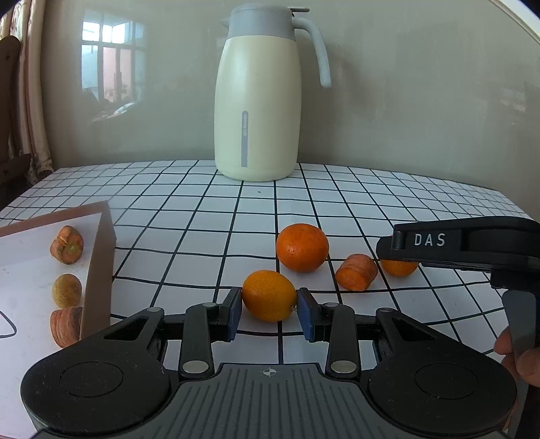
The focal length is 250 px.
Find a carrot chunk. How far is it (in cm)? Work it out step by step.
Location: (357, 272)
Edges: (344, 289), (368, 256)
Size in the image = sqrt((368 - 344)^2 + (289 - 256)^2) = 41 px
Real size: about 3.1 cm
Distance = focal length * real size / size in the image = 250 * 3.1 / 41 = 18.9 cm
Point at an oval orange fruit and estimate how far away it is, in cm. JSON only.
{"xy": [269, 295], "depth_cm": 13.7}
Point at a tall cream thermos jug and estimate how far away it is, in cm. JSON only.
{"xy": [258, 101], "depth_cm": 30.1}
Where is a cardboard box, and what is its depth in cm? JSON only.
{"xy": [98, 263], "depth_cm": 14.9}
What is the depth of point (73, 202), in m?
0.298
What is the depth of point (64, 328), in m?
0.107
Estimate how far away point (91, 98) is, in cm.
39.4
